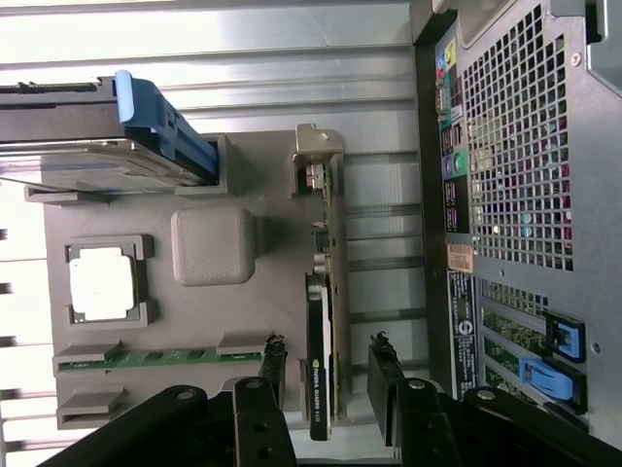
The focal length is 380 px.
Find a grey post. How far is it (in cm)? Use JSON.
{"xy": [214, 243], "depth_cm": 13.9}
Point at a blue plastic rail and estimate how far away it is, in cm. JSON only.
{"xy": [159, 123], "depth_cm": 13.4}
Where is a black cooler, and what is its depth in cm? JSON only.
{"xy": [317, 380], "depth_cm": 21.0}
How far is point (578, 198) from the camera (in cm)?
14.2
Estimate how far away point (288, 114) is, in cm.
28.4
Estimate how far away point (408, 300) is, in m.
0.291
